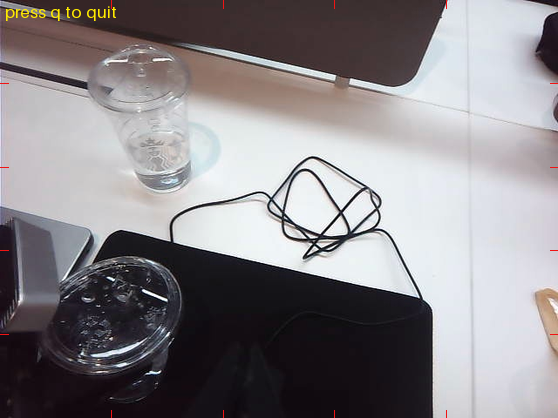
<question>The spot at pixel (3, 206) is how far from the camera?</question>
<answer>43 centimeters</answer>
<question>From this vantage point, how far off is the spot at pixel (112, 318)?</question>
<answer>29 centimeters</answer>
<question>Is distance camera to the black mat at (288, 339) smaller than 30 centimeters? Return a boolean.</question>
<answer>False</answer>
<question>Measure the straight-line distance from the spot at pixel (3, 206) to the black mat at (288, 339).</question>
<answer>34 centimeters</answer>
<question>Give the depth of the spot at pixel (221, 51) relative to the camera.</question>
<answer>65 centimeters</answer>
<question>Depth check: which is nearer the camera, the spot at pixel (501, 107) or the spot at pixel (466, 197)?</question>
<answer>The spot at pixel (466, 197)</answer>
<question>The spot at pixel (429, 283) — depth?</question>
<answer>44 centimeters</answer>
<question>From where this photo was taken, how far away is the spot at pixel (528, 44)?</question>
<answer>73 centimeters</answer>
